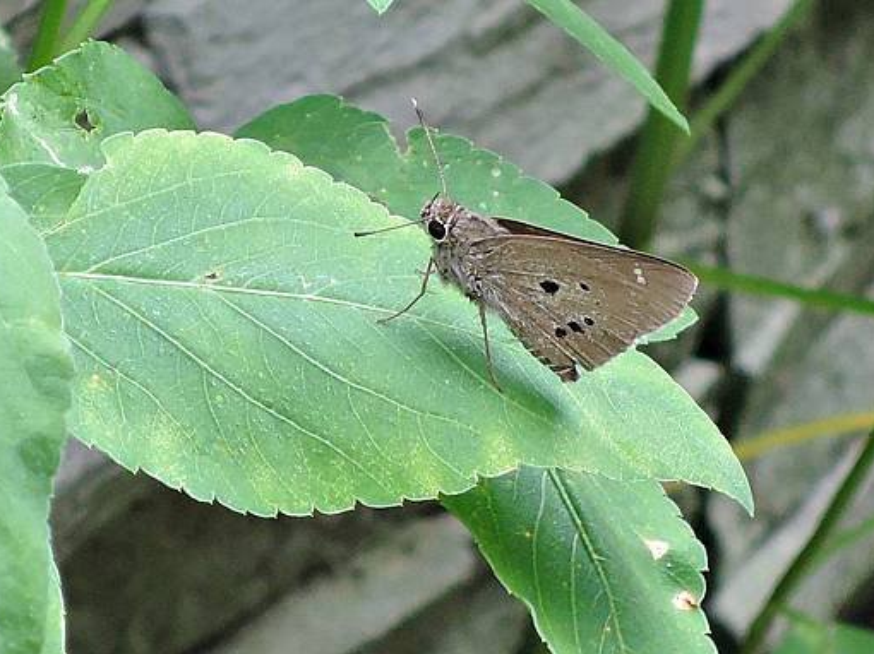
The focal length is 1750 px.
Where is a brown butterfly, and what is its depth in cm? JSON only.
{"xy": [549, 285], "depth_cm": 13.6}
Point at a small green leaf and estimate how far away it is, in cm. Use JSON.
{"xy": [311, 353], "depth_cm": 11.8}
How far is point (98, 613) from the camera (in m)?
0.202
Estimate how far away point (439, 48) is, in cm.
21.1
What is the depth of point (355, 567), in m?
0.227
